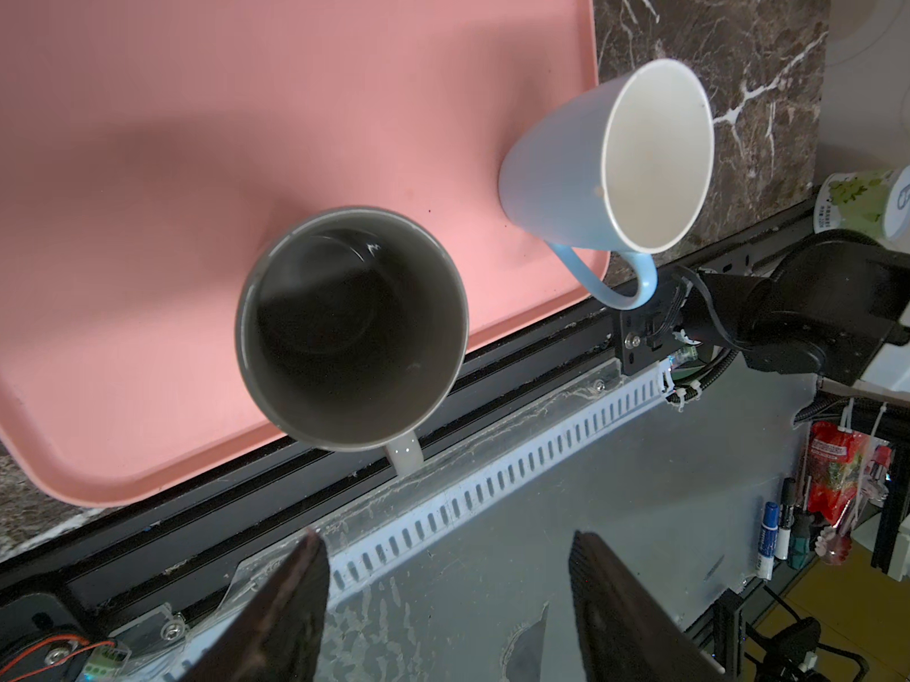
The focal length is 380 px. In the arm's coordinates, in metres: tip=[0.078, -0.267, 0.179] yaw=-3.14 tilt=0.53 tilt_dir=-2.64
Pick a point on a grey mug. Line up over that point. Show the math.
Grey mug: at (352, 316)
Going straight down, the gripper lands at: (381, 456)
Offset right in the picture ≈ 0.018 m, after correcting for the viewing angle (in raw pixels, the point is left of the landing spot)
Offset up in the picture ≈ 0.033 m
Picture right, in the arm's axes = (cos(yaw), sin(yaw)) = (cos(-3.14), sin(-3.14)) = (-1.000, -0.002)
Picture up, in the arm's axes = (-sin(yaw), cos(yaw)) = (0.002, -1.000)
Move = offset right · picture right + offset up · picture up = 0.018 · (-1.000, -0.002) + 0.033 · (0.002, -1.000) = (-0.018, -0.033) m
New position = tip + move = (0.078, -0.267) + (-0.018, -0.033) = (0.060, -0.300) m
Length of the move = √((-0.018)² + (-0.033)²) = 0.038 m
Lined up before the move (within 0.02 m)? 0.038 ≥ 0.02, so no
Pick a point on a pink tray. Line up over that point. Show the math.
Pink tray: at (124, 138)
Going straight down, the gripper lands at: (381, 456)
Offset right in the picture ≈ -0.082 m
Offset up in the picture ≈ 0.118 m
Picture right, in the arm's axes = (cos(yaw), sin(yaw)) = (cos(-3.14), sin(-3.14)) = (-1.000, -0.002)
Picture up, in the arm's axes = (-sin(yaw), cos(yaw)) = (0.002, -1.000)
Move = offset right · picture right + offset up · picture up = -0.082 · (-1.000, -0.002) + 0.118 · (0.002, -1.000) = (0.082, -0.118) m
New position = tip + move = (0.078, -0.267) + (0.082, -0.118) = (0.160, -0.385) m
Length of the move = √(0.082² + (-0.118)²) = 0.144 m
Lined up before the move (within 0.02 m)? 0.144 ≥ 0.02, so no
